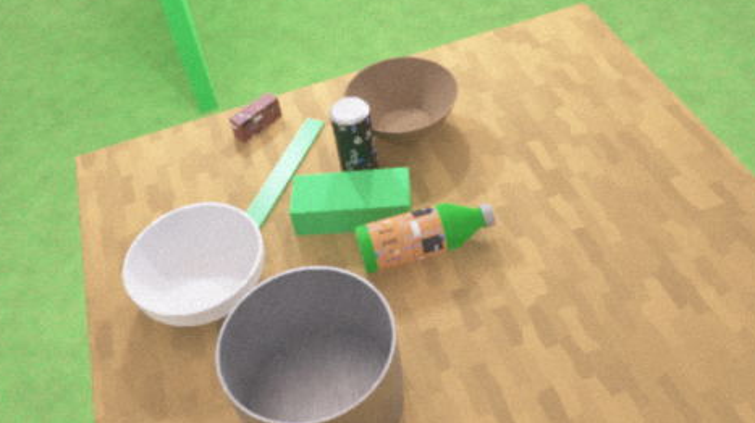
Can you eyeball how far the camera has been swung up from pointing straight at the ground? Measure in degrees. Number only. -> 41
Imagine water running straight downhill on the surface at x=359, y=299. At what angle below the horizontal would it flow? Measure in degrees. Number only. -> 89
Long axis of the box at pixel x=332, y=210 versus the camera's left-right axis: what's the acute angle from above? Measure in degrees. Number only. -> 1
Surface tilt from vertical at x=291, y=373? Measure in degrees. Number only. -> 90
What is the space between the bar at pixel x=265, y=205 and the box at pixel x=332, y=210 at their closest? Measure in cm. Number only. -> 2.9
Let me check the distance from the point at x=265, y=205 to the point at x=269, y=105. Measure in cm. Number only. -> 18.3
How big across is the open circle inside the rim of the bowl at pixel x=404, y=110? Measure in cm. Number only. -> 16.3
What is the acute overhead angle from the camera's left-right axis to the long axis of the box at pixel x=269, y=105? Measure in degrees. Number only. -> 46
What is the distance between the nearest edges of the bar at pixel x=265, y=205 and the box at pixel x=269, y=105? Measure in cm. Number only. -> 4.5
